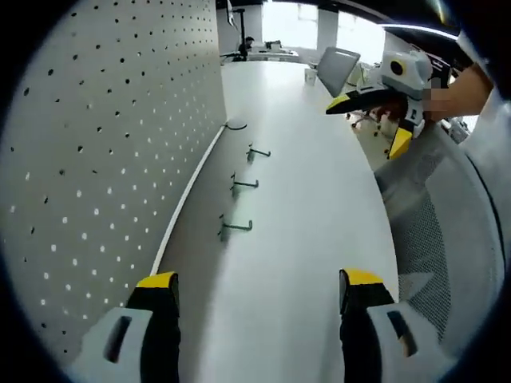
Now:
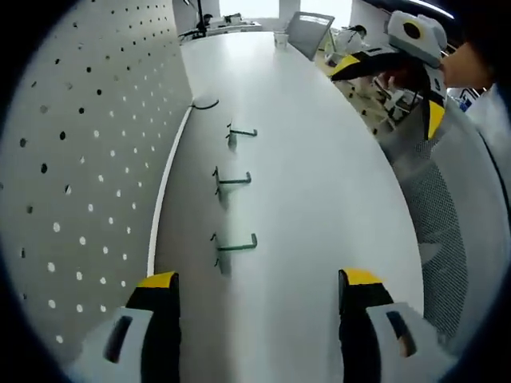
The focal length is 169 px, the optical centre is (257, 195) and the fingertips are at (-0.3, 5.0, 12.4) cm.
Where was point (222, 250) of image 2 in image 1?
[225, 226]
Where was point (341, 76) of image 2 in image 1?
[333, 111]
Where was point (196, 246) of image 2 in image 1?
[207, 221]
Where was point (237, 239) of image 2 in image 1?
[238, 222]
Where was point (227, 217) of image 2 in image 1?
[235, 206]
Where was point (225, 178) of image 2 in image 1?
[239, 181]
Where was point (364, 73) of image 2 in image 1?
[353, 108]
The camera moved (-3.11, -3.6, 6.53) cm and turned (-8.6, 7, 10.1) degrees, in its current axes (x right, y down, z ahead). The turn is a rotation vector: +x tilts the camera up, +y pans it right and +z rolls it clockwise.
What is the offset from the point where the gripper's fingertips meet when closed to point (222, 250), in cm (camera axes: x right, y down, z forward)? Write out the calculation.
In image 1: (225, 226)
Lens distortion: small
Without the rotation = (225, 226) rotated by (8.6, -7, -10.1) degrees = (208, 208)
Parallax in y = 208 - 250 = -42 px
Pixels from centre = 208 - 195 = 13 px
Depth = (focal length × move down - pixels from centre × move ahead) / parallax = (169 × (-3.6) - 13 × 6.53) / (-42) = (-608.4 - 84.89) / (-42) = -693.29 / (-42) = 16.5 cm
Right of the camera ≈ -3.6 cm
Down from the camera ≈ 5.7 cm
From the fingertips = (right, down, depth) - fingertips = (-3.6, 5.7, 16.5) - (-0.3, 5.0, 12.4) = (-3.3, 0.7, 4.1) cm
Between the fingers? no
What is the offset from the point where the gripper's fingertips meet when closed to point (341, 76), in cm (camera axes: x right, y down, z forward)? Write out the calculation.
In image 1: (333, 111)
Lens distortion: too large to triangulate
Estimated depth ≈ 14.8 cm
Right of the camera ≈ 10.1 cm
Down from the camera ≈ -14.2 cm
From the fingertips = (right, down, depth) - fingertips = (10.1, -14.2, 14.8) - (-0.3, 5.0, 12.4) = (10.4, -19.2, 2.4) cm
Between the fingers? no
